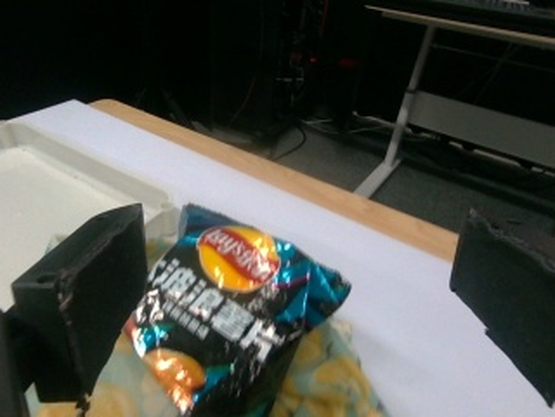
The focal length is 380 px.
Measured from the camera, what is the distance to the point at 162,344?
8.96 inches

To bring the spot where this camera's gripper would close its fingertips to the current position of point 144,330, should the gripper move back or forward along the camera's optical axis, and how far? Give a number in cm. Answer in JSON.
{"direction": "forward", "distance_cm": 11.8}

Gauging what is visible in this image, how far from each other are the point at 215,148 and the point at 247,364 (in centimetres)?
44.4

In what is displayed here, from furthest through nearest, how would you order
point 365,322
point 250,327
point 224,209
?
point 224,209 > point 365,322 > point 250,327

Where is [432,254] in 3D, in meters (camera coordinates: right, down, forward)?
(0.189, 0.056, 0.469)

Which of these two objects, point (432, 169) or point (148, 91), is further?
point (432, 169)

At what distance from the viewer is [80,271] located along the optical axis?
6.5cm

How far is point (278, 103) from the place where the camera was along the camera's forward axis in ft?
5.927

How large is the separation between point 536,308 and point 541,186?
2161 mm

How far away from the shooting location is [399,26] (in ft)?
5.470

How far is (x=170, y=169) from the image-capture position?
20.84 inches

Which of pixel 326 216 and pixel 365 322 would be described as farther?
pixel 326 216

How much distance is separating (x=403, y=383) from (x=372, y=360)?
2.9cm

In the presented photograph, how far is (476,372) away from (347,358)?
154mm

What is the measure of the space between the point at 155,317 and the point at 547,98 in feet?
5.895

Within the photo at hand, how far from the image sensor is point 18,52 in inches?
47.55

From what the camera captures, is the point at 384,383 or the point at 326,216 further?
the point at 326,216

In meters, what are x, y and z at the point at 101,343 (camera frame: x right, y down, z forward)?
(-0.035, 0.026, 0.072)

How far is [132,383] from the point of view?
20.5 centimetres

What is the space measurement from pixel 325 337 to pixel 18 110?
1.445m

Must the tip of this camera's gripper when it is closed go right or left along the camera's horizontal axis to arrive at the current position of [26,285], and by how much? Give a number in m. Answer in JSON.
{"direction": "left", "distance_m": 0.045}

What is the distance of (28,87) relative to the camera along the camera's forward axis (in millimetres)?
1274

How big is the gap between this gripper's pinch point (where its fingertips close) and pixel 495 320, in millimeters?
55

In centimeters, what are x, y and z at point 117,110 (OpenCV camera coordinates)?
(-30.5, -18.6, 70.1)

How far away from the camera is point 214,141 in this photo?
64.4 cm

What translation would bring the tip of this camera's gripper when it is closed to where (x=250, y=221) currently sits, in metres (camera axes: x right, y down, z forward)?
(-0.037, 0.009, 0.343)

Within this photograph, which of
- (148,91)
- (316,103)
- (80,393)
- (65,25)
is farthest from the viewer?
(316,103)
